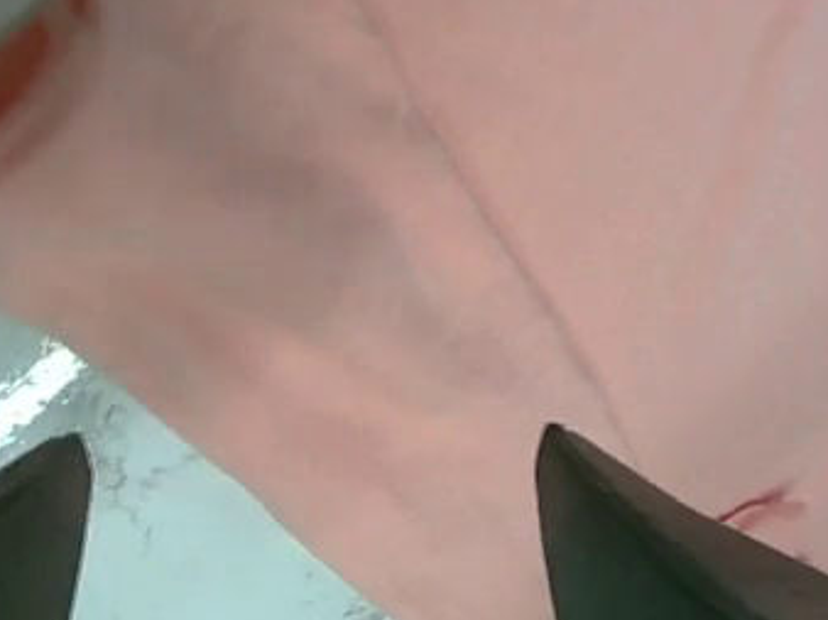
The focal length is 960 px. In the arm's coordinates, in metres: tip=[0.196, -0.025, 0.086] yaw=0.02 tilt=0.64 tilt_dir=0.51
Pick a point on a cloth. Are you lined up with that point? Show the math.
Cloth: at (562, 79)
Going straight down, the gripper lands at: (107, 246)
Gap right in the image ≈ 0.129 m
Gap up in the image ≈ 0.011 m
Image right, in the arm's axes = (cos(yaw), sin(yaw)) = (cos(0.02), sin(0.02)) = (1.000, 0.020)
Image up, in the arm's axes = (-sin(yaw), cos(yaw)) = (-0.020, 1.000)
Move = gap right × image right + gap up × image up = 0.129 × (1.000, 0.020) + 0.011 × (-0.020, 1.000) = (0.129, 0.014) m
Target = tip + move = (0.196, -0.025) + (0.129, 0.014) = (0.325, -0.011) m
Distance to move = √(0.129² + 0.014²) = 0.130 m
Lined up (within 0.02 m)? 0.130 ≥ 0.02, so no
